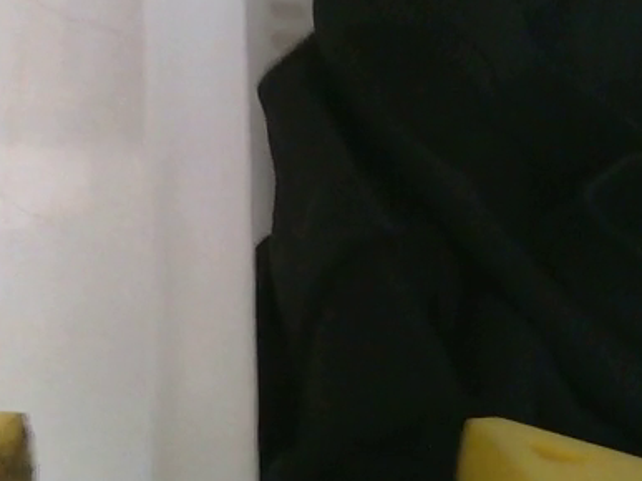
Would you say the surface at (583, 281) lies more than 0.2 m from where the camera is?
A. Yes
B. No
B. No

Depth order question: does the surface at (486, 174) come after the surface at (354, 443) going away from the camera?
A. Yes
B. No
A. Yes

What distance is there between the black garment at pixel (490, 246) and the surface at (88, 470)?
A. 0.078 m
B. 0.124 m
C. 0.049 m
B. 0.124 m

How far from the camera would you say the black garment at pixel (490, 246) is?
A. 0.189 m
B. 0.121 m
B. 0.121 m

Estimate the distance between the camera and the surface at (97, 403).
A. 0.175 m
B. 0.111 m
A. 0.175 m

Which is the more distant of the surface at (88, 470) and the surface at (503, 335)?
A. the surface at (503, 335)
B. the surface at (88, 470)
B. the surface at (88, 470)

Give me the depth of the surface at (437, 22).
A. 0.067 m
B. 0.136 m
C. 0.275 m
B. 0.136 m

